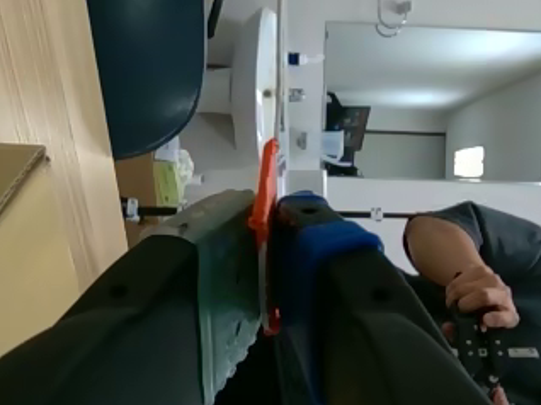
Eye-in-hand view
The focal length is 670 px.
Compute the depth of the surface at x=509, y=205 in camera coordinates. (Unit: meters) A rough figure will do. Format: JSON
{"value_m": 2.6}

Not the pixel distance, the real one: how far is the surface at x=509, y=205 from the surface at x=387, y=9, in meters? A rough figure will do. Format: JSON
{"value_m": 0.9}

What distance is the surface at x=63, y=102 from the camera at, in meters? A rough figure will do. Format: JSON
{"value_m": 0.5}

For this image, determine the depth of the surface at x=385, y=109. (Unit: meters) A rough figure will do. Format: JSON
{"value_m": 2.8}

depth from camera for the surface at x=387, y=9
(Unit: meters) A rough figure will do. Format: JSON
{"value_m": 2.7}

Is the distance from the camera to the surface at x=140, y=41 smaller than the distance from the camera to the surface at x=501, y=84? Format: JSON
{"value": true}

What's the straight distance from the surface at x=63, y=102 over to the surface at x=140, y=41, in meters? A rough figure will do. Format: JSON
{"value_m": 0.1}

